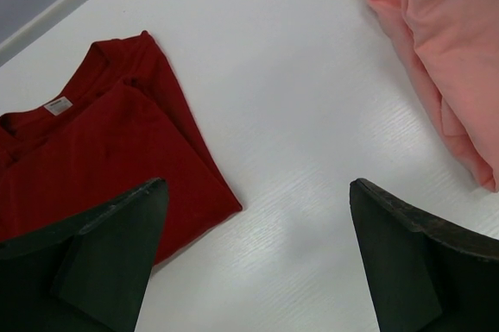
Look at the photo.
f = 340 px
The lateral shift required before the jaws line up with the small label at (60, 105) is 23.9 cm left.
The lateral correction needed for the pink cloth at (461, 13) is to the right.
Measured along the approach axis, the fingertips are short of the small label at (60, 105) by 20.6 cm.
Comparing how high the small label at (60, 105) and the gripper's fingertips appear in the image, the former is higher.
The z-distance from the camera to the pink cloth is 29.4 cm.
